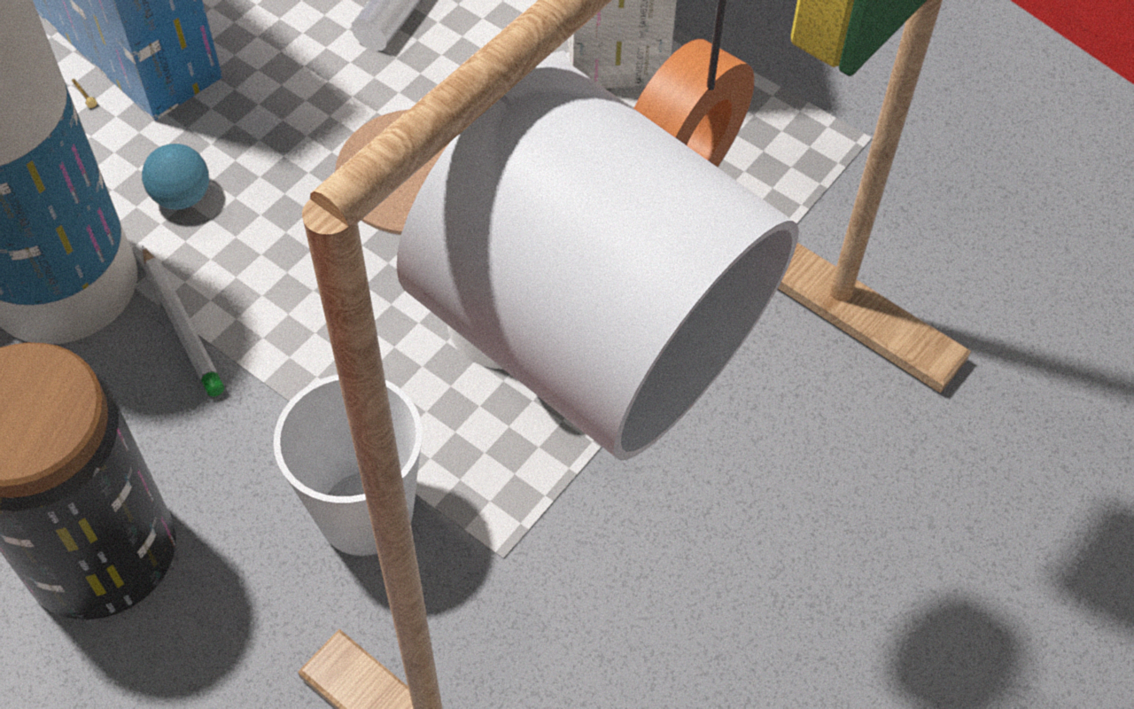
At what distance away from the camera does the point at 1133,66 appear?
6.388 feet

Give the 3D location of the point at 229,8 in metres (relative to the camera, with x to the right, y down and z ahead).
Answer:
(-0.228, -0.234, 1.001)

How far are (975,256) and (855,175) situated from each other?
3.61 inches

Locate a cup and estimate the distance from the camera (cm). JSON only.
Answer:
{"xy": [333, 463], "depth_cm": 79.2}

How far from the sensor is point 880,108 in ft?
3.15

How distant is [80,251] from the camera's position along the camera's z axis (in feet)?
2.64

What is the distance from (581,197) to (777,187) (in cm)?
55.9

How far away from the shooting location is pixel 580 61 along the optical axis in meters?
0.94

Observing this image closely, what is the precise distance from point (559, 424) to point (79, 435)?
0.28 metres

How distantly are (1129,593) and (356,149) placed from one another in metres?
0.52

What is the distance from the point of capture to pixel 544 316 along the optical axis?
0.39m

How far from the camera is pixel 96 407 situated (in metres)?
0.66

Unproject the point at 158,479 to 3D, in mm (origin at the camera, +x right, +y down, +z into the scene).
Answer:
(-224, 69, 810)

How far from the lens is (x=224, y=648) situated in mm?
759

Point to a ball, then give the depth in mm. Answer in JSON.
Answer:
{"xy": [175, 176], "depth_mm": 878}

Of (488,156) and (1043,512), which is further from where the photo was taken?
(1043,512)

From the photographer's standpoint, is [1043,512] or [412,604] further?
[1043,512]

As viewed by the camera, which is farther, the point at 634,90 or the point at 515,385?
the point at 634,90

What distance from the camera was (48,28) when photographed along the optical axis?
3.243 feet
